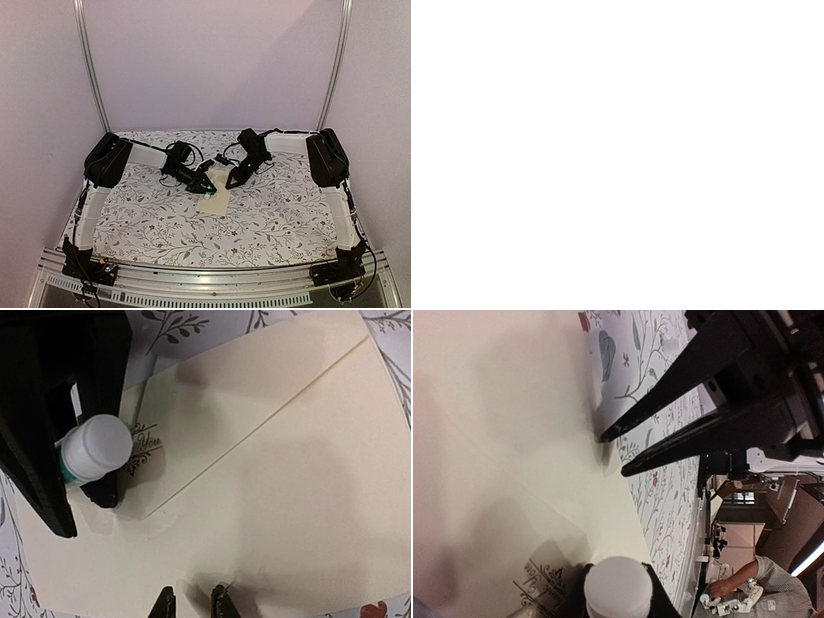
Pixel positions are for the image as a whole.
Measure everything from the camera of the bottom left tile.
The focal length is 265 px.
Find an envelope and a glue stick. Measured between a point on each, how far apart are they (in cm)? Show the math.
Envelope: pixel (312, 509), depth ≈ 8.3 cm
Glue stick: pixel (97, 449), depth ≈ 7.3 cm
Difference across the image ≈ 7.1 cm
Depth difference = 8.3 - 7.3 = 1.0 cm
Straight-line distance = √(difference across the image² + depth difference²) = √(7.1² + 1.0²) = 7.2 cm
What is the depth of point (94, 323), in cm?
8.2
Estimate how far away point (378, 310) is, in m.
0.073
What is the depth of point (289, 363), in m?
0.088
